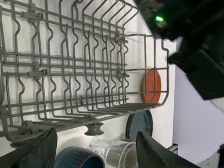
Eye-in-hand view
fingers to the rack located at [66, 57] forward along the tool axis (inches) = 9.0
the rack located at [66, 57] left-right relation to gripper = left
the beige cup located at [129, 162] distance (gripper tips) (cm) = 35.6
